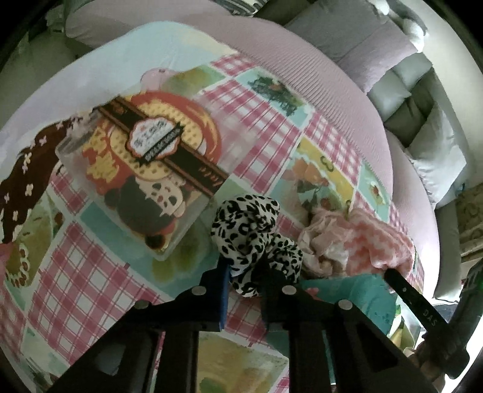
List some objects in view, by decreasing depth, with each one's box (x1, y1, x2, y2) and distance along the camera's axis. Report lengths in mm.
- pink cloth: [178, 14, 393, 196]; 333 mm
- pink cloth: [298, 208, 415, 277]; 154 mm
- clear plastic snack package: [56, 91, 257, 261]; 84 mm

